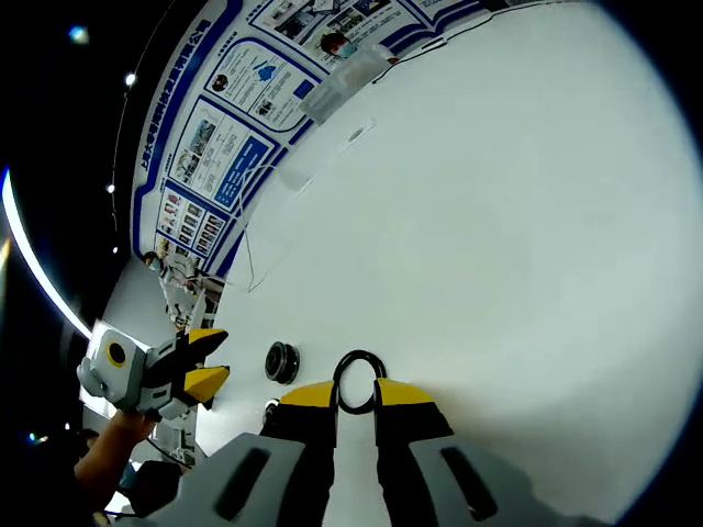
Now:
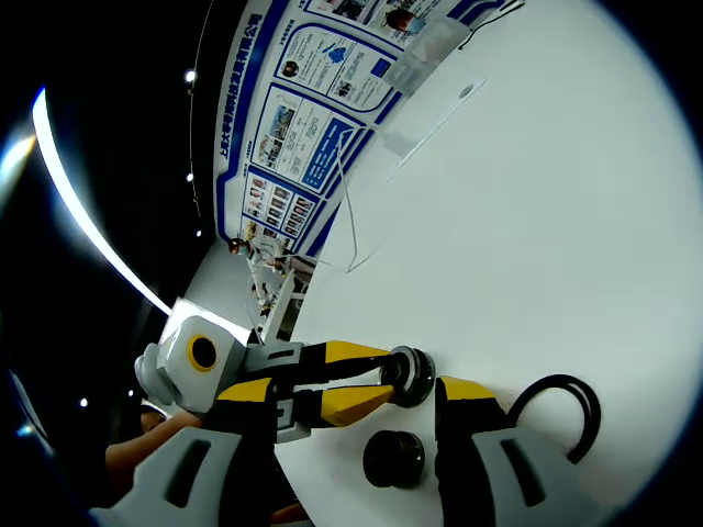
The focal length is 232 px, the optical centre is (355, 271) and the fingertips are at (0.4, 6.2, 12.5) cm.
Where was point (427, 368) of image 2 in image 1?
[292, 356]
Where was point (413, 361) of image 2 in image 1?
[282, 352]
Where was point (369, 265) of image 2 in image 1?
[266, 283]
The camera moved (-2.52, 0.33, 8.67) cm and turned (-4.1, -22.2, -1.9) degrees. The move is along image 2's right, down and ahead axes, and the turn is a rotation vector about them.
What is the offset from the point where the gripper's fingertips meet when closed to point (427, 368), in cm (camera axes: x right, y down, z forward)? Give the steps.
In image 1: (292, 356)
Lens distortion: too large to triangulate
Depth by eye ≈ 13.6 cm
Right of the camera ≈ 4.6 cm
Down from the camera ≈ 6.2 cm
From the fingertips = (right, down, depth) - fingertips = (4.6, 6.2, 13.6) - (0.4, 6.2, 12.5) = (4.2, 0.0, 1.1) cm
Is that point where the fingertips would close? maybe
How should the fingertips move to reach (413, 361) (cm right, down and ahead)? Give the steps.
In image 1: (282, 352)
Lens distortion: too large to triangulate
Depth by eye ≈ 13.8 cm
Right of the camera ≈ 3.7 cm
Down from the camera ≈ 5.8 cm
From the fingertips = (right, down, depth) - fingertips = (3.7, 5.8, 13.8) - (0.4, 6.2, 12.5) = (3.3, -0.4, 1.3) cm
Is that point where the fingertips would close? maybe
